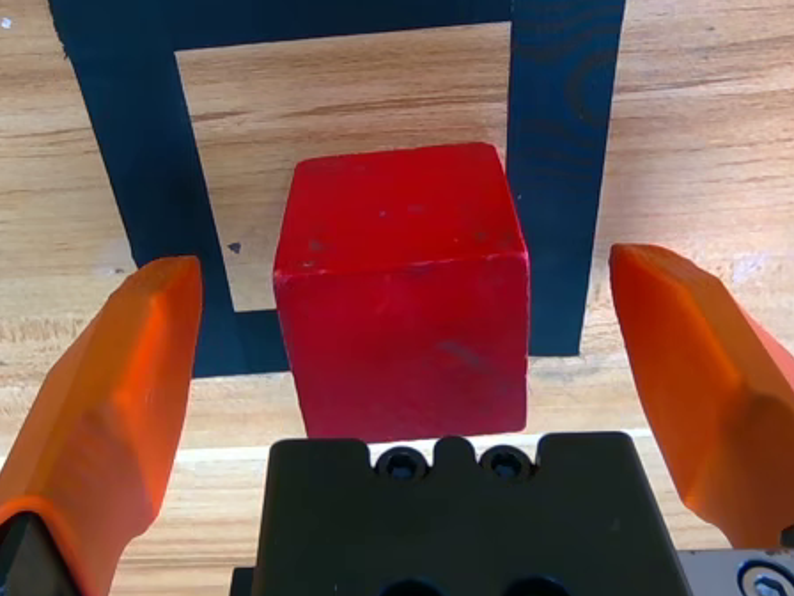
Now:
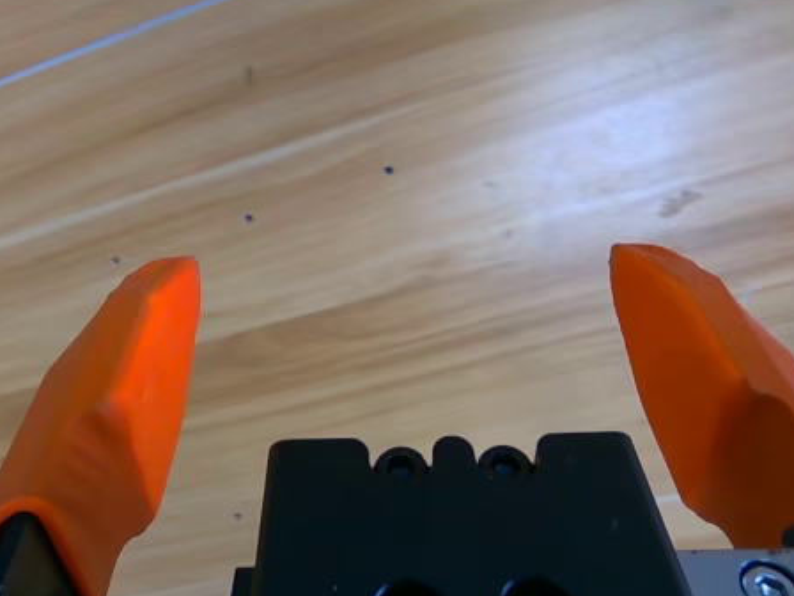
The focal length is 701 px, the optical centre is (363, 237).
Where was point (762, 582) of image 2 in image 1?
on the gripper
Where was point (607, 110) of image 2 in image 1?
out of view
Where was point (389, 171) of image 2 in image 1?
out of view
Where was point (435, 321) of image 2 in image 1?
out of view
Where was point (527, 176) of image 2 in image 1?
out of view
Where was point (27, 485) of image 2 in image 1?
on the gripper
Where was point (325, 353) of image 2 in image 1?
out of view
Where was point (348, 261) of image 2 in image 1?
out of view
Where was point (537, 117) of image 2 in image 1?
out of view
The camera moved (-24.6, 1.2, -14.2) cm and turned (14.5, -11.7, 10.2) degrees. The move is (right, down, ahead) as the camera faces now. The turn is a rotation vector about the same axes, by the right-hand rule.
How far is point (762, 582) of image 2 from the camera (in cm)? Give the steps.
In image 1: it moves with the camera, so can't triangulate
Estimated depth ≈ 6.8 cm
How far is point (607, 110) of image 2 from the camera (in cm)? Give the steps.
In image 1: out of view, so can't triangulate
Estimated depth ≈ 28.2 cm
